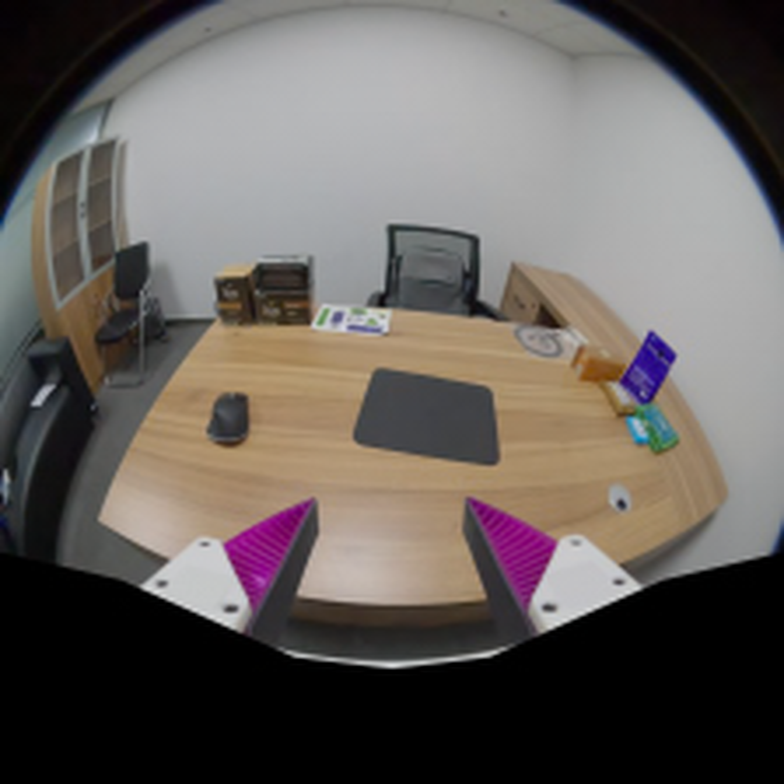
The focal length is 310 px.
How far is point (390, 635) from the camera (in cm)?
79.6
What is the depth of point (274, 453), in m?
0.465
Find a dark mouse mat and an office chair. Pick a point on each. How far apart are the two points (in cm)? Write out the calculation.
Dark mouse mat: at (425, 414), depth ≈ 56.4 cm
Office chair: at (428, 267), depth ≈ 115.5 cm
Difference across the image ≈ 54.3 cm
Depth difference = 115.5 − 56.4 = 59.1 cm
Total distance = √(difference across the image² + depth difference²) = √(54.3² + 59.1²) = 80.3 cm
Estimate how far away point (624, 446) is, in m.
0.545
